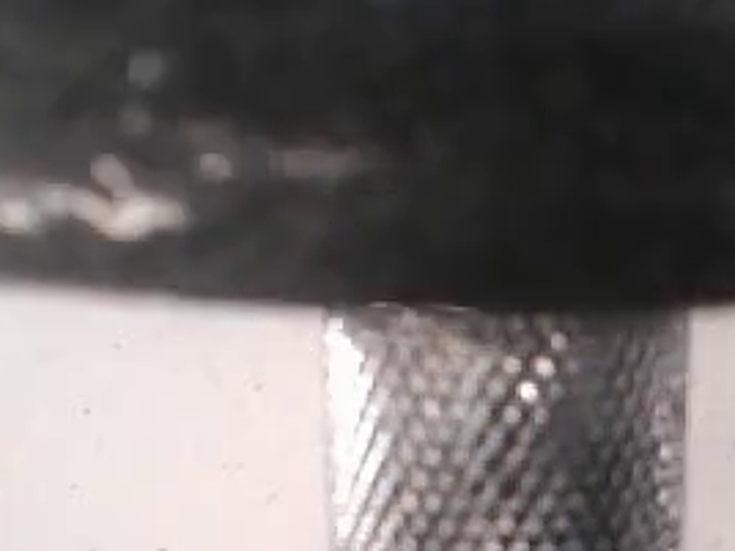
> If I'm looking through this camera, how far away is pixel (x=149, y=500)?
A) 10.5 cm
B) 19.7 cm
B
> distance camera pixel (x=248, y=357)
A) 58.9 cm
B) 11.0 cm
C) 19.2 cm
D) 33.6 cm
C
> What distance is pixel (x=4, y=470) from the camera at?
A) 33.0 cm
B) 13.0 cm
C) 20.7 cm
C
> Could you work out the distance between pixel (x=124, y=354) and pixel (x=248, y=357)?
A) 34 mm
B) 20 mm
B
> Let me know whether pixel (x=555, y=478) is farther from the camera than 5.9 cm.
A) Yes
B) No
A
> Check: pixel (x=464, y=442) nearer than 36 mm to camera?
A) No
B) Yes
A
